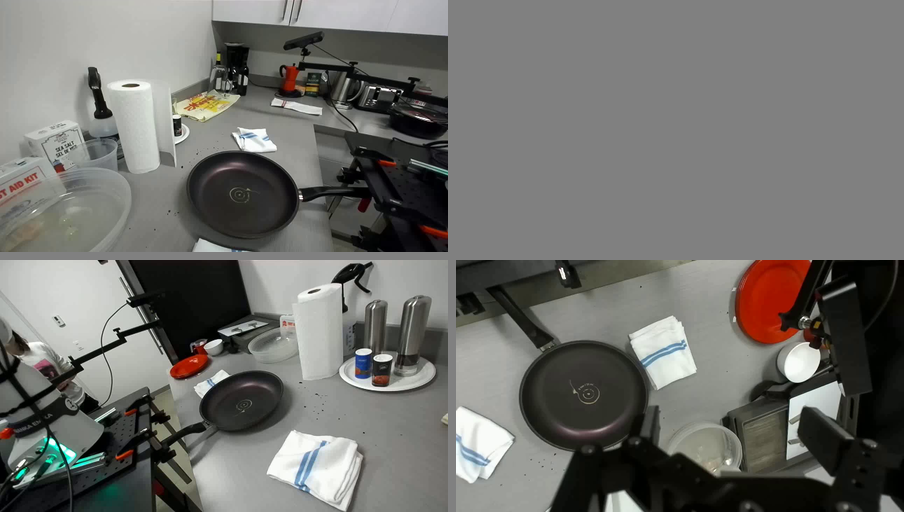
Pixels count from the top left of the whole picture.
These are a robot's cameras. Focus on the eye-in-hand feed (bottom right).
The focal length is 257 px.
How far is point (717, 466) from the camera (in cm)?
87.8
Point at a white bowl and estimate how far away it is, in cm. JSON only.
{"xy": [799, 362], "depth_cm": 79.9}
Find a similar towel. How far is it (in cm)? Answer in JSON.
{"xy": [663, 352], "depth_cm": 69.5}
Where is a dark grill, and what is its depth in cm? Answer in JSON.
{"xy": [763, 435], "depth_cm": 84.9}
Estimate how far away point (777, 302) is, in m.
0.746
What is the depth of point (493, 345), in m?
0.599
